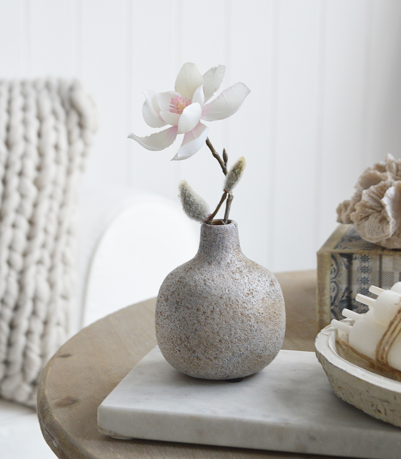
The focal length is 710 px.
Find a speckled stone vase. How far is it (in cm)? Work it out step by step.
Position in the image: (220, 310)
Endpoints: (217, 379), (222, 225)
Apparent size = sqrt((222 - 217)**2 + (379 - 225)**2) = 154 px
True size ~ 13.3 cm
Distance = focal length * true size / apparent size = 710 * 13.3 / 154 = 61.3 cm
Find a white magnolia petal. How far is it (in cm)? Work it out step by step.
Position in the image: (157, 139)
Endpoints: (128, 138), (176, 136)
Apparent size = sqrt((176 - 128)**2 + (138 - 136)**2) = 48 px
True size ~ 4.2 cm
Distance = focal length * true size / apparent size = 710 * 4.2 / 48 = 62.1 cm
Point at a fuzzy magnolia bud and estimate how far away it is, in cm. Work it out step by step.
Position in the image: (193, 203)
Endpoints: (179, 182), (205, 220)
Apparent size = sqrt((205 - 179)**2 + (220 - 182)**2) = 46 px
True size ~ 4.0 cm
Distance = focal length * true size / apparent size = 710 * 4.0 / 46 = 61.7 cm
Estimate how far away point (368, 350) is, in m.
0.598
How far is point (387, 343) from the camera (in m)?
0.581
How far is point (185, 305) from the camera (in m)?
0.610
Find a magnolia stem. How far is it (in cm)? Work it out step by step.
Position in the image: (216, 156)
Endpoints: (206, 138), (226, 174)
Apparent size = sqrt((226 - 206)**2 + (174 - 138)**2) = 41 px
True size ~ 3.6 cm
Distance = focal length * true size / apparent size = 710 * 3.6 / 41 = 62.3 cm
